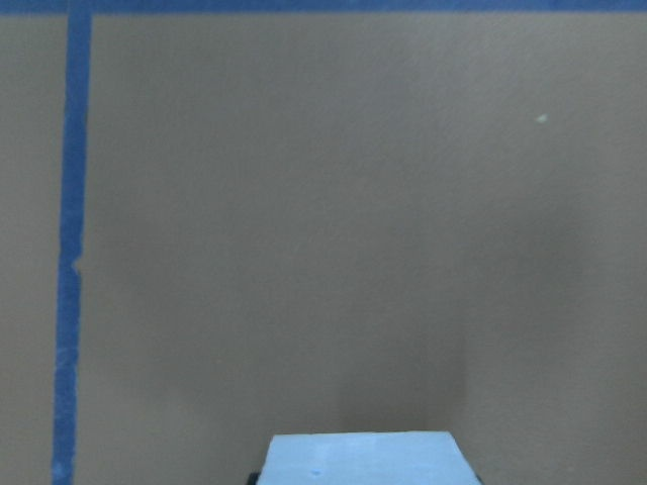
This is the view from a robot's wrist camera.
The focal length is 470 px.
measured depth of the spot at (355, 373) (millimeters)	198
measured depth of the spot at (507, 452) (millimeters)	196
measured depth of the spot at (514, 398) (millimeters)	196
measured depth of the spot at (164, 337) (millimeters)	199
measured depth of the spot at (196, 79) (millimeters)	200
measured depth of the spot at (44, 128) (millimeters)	201
